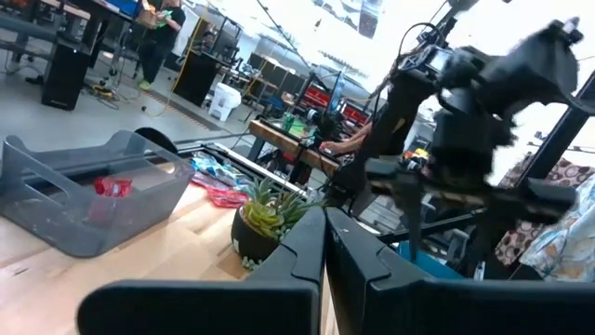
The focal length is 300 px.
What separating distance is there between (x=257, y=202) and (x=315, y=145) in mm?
1497

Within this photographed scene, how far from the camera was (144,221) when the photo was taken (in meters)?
0.39

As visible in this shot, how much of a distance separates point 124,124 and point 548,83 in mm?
3661

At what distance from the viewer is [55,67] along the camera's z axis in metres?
2.69

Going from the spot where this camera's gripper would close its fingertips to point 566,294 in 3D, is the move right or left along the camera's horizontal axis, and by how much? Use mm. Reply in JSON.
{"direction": "right", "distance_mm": 22}

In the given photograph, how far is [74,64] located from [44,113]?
0.53 m

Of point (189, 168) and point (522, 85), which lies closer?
point (522, 85)

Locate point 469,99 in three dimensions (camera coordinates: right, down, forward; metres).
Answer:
(0.178, -0.074, 0.313)

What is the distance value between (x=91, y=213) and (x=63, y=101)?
330.8 cm

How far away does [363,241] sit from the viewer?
7.6 centimetres

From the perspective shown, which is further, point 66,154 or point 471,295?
point 66,154

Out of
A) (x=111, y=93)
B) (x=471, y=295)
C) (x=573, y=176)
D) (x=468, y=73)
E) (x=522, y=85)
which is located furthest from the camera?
(x=111, y=93)

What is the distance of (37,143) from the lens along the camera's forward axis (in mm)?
2100

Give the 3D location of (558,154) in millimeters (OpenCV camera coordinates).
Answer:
(570, -35, 655)

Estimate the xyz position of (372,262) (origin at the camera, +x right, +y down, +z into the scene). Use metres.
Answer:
(0.016, 0.020, 0.066)

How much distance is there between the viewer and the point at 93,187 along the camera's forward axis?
43.1 centimetres

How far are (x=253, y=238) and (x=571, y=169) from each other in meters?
3.73

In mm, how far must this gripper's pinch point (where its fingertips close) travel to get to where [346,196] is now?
658

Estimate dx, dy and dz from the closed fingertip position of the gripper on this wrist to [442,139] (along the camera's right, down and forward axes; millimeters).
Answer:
(125, -48, 172)

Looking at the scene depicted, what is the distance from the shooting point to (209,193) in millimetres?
606

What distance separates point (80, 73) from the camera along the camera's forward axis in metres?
2.79

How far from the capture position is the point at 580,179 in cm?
274.6

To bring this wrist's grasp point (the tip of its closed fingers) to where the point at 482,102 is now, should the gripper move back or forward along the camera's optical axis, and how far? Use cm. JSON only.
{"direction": "forward", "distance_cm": 19.1}

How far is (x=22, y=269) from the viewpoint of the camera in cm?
27.5

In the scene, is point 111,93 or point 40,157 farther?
point 111,93

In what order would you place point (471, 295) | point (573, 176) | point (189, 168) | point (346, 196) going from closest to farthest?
point (471, 295) < point (189, 168) < point (346, 196) < point (573, 176)

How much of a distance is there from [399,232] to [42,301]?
0.68 meters
